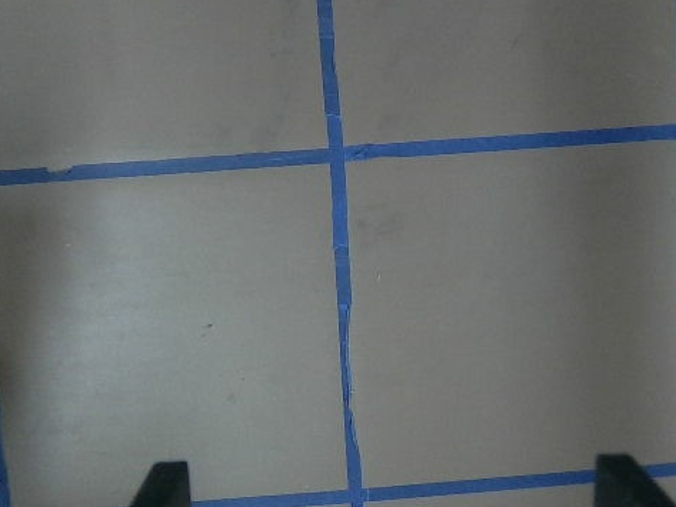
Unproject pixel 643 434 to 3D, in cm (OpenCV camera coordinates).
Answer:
(21.6, 12.9, 47.3)

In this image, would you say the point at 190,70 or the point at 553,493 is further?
the point at 553,493

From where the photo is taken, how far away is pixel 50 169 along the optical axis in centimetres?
43.3

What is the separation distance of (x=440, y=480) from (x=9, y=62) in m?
0.404

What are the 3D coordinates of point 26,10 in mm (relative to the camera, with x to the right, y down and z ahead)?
(-199, -155, 419)

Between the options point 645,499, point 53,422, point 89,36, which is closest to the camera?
point 645,499

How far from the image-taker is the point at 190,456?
1.520ft

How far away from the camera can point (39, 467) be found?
18.09 inches

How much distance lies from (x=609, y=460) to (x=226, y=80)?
0.353m

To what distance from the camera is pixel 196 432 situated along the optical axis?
461mm

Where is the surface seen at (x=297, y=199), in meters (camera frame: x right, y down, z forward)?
(-0.027, -0.036, 0.442)

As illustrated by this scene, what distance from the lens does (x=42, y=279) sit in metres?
0.442

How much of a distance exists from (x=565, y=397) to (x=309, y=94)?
0.897 feet

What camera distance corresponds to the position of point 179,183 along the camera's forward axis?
0.437m

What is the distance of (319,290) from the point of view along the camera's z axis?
45.1cm

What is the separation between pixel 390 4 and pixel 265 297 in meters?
0.210

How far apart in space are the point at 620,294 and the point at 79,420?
381 millimetres

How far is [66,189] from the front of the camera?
0.435 meters

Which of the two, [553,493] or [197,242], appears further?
[553,493]

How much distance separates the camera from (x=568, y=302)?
0.458 meters

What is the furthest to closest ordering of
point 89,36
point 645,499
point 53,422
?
point 53,422 > point 89,36 > point 645,499

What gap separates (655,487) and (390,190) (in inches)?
12.87
